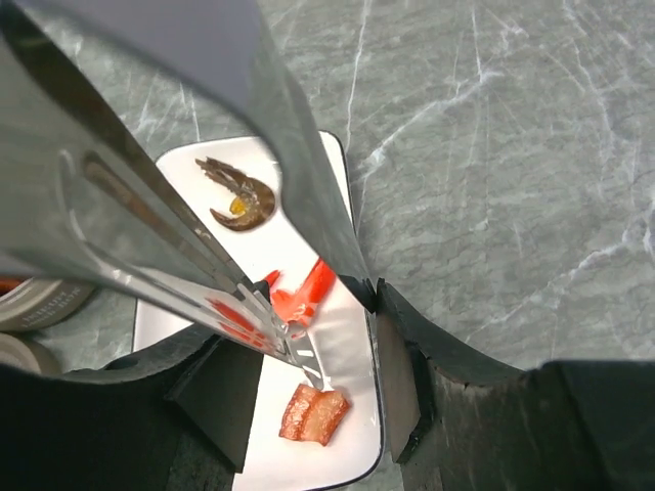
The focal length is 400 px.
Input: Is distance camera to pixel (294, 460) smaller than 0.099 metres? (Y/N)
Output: N
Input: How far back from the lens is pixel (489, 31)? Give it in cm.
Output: It's 39.9 centimetres away.
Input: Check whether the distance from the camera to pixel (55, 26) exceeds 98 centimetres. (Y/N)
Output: N
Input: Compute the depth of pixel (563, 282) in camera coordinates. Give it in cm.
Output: Maybe 29.1 centimetres.
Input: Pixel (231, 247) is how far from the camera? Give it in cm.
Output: About 30.7 centimetres from the camera.
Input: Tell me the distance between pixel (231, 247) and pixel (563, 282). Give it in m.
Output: 0.247 metres
